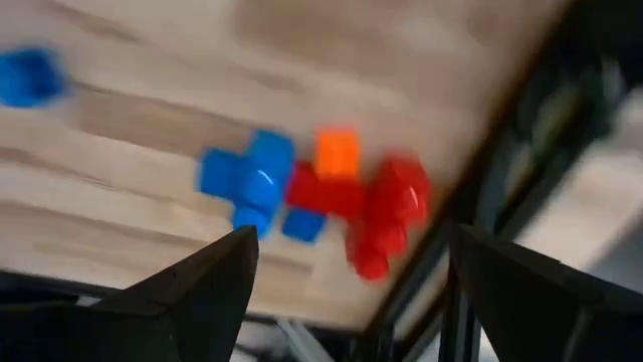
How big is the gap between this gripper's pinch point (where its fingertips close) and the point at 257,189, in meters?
0.126

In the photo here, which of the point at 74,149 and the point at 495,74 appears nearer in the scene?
the point at 495,74

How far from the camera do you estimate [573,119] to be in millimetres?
243

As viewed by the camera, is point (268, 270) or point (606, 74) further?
point (268, 270)

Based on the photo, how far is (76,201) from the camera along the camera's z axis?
0.284 metres

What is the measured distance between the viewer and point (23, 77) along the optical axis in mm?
202

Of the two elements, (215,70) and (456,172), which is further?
(456,172)

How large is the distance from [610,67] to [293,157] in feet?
0.664

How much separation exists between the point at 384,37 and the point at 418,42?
0.079 feet

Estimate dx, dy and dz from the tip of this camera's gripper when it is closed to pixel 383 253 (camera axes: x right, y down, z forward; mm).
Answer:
(34, 39, 152)

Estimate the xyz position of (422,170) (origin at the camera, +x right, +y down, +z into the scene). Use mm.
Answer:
(74, -9, 255)

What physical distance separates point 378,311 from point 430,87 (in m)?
0.261

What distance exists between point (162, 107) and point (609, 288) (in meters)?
0.262

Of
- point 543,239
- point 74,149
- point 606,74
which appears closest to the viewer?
point 606,74

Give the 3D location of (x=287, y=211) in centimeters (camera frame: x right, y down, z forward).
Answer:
(-3.4, 2.5, 27.8)

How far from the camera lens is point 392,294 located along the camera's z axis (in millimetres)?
359

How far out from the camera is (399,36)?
220 millimetres

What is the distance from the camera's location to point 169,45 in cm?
21.8

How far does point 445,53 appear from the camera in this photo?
22.7 cm

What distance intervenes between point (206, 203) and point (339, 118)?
0.140 meters

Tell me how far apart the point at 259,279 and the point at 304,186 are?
143mm

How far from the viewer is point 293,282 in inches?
13.71

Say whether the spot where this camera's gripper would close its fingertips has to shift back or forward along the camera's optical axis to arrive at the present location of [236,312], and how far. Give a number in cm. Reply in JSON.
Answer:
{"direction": "back", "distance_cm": 2.1}

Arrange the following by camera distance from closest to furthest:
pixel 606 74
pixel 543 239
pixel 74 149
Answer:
pixel 606 74
pixel 74 149
pixel 543 239

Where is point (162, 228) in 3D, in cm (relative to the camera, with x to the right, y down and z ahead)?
(-15.4, 4.4, 30.3)

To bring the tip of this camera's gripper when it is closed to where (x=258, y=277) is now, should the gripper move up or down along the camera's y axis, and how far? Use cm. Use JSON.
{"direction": "down", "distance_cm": 8.1}

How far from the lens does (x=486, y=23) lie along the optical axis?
8.54 inches
